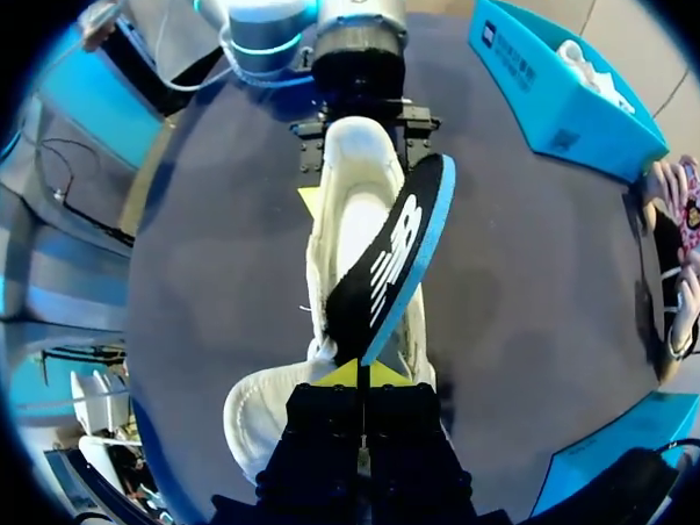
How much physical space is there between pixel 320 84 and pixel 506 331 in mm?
280

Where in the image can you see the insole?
(389, 265)

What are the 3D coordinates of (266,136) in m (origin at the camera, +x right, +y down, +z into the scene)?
(-0.123, -0.182, 0.306)

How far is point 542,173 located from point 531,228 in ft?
0.32

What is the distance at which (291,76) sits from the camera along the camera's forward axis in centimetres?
33.0

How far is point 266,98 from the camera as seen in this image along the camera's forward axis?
33.4 centimetres

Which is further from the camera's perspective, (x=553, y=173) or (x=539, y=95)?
(x=553, y=173)

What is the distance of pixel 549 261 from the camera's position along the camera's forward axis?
21.1cm

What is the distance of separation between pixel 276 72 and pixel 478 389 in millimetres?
493

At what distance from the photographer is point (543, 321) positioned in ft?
0.65

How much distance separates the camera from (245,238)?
0.27 m

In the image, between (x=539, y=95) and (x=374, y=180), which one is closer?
(x=374, y=180)

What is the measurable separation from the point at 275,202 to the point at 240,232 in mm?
55

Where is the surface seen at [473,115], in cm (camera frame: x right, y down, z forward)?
(17.1, -21.3, 27.1)

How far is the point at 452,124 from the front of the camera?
0.27 metres

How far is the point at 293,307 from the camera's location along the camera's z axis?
0.790 ft

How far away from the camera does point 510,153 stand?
0.820 feet

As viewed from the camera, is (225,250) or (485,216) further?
(225,250)
